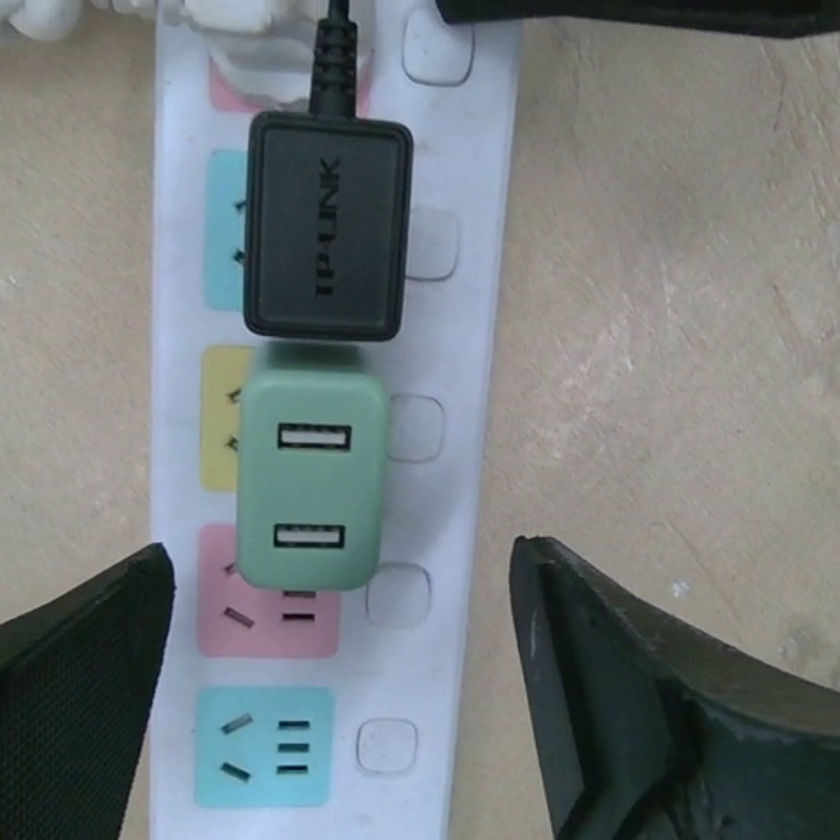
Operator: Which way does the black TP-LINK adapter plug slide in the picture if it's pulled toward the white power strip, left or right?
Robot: Right.
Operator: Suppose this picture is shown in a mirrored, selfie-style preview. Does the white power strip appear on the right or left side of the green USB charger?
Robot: Left.
